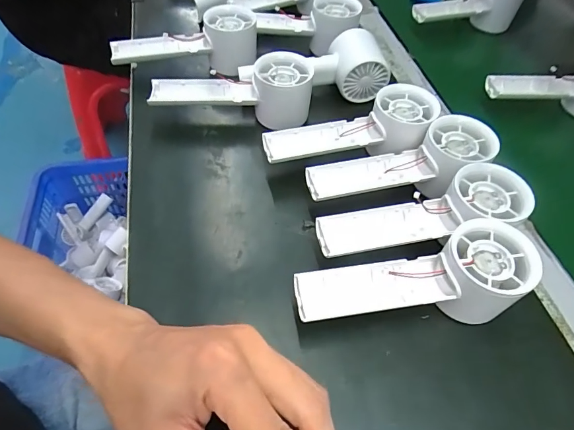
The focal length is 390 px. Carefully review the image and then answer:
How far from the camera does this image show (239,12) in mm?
425

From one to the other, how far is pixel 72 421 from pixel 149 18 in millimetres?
507

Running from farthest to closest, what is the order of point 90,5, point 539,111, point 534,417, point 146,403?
point 90,5 → point 539,111 → point 534,417 → point 146,403

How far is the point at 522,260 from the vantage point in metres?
0.26

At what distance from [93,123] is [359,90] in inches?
36.30

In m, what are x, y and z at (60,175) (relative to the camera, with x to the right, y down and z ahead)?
(-0.562, -0.099, 0.960)

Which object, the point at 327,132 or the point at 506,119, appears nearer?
the point at 327,132

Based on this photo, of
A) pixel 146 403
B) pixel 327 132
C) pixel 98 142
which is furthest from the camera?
pixel 98 142

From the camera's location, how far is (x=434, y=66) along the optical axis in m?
0.57

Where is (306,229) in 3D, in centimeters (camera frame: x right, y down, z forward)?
(1.7, 1.2, 32.5)

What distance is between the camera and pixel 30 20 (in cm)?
77.3

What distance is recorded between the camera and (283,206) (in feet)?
1.13

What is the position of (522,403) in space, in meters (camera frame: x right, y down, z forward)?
(0.153, 0.123, 0.251)

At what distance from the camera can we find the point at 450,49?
55.8 cm

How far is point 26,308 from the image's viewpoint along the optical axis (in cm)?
24.2

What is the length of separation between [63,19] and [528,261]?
0.87 metres

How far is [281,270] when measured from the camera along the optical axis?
0.31 metres

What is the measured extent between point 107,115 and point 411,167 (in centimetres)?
146.1

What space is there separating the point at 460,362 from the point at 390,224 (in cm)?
10.9

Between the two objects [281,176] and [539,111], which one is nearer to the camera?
[281,176]

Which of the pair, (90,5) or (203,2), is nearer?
(203,2)

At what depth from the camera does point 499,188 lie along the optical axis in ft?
0.98

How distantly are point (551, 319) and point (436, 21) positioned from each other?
1.366 ft
